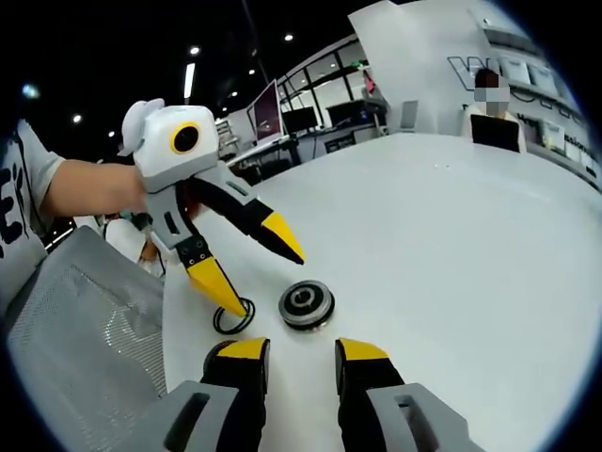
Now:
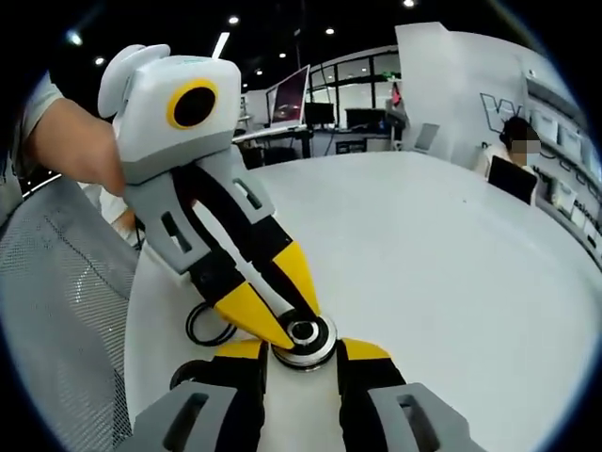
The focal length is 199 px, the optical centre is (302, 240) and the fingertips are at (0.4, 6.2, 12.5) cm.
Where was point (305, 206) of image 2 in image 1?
[300, 208]
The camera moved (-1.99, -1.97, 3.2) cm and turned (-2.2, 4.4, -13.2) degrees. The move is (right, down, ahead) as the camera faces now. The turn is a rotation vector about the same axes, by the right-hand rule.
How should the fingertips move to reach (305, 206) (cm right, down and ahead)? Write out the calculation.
Same point in image 1: (300, 208)
Lens distortion: small
Corrected for the turn = (300, 208) rotated by (2.2, -4.4, 13.2) degrees = (293, 199)
Disparity in x = 293 - 305 = -12 px
Pixels from centre = 293 - 302 = -9 px
Depth = (focal length · move right - pixels from centre · move ahead) / disparity = (199 · (-1.99) - (-9) · 3.2) / (-12) = (-396.01 - (-28.8)) / (-12) = -367.21 / (-12) = 30.6 cm
Right of the camera = (x - centre x) · depth / focal length = (305 - 302) · 30.6 / 199 = 0.5 cm
Down from the camera = (y - centre y) · depth / focal length = (206 - 240) · 30.6 / 199 = -5.2 cm
Offset = (right, down, depth) - fingertips = (0.5, -5.2, 30.6) - (0.4, 6.2, 12.5) = (0.1, -11.4, 18.1) cm
Would the fingertips close on that exact spot? no
